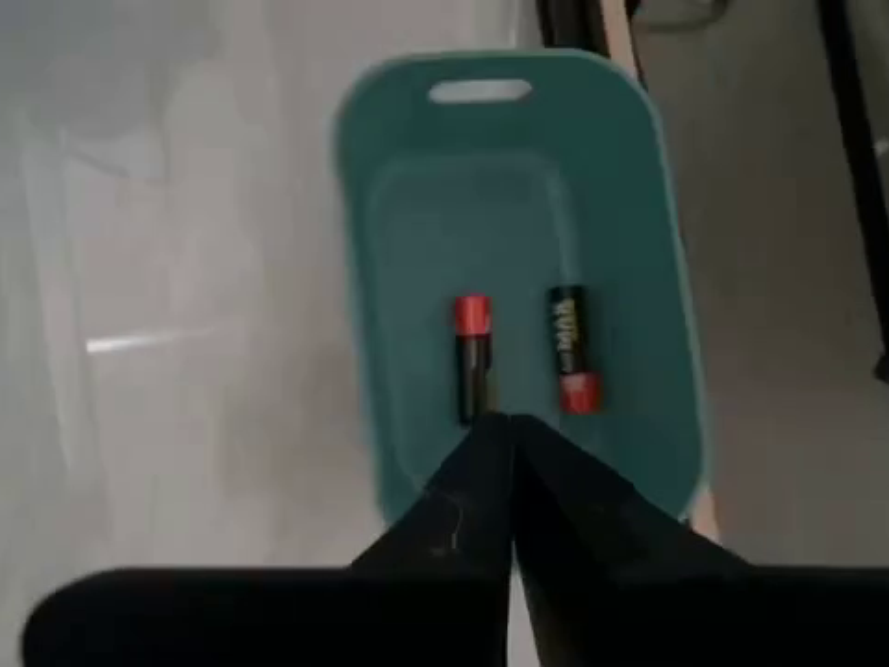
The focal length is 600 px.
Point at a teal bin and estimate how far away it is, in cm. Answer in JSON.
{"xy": [504, 163], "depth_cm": 23.1}
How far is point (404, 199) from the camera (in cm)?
23.0
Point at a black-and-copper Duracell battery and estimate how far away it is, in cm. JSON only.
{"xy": [578, 378], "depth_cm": 22.1}
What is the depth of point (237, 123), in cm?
22.5
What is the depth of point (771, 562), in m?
1.119
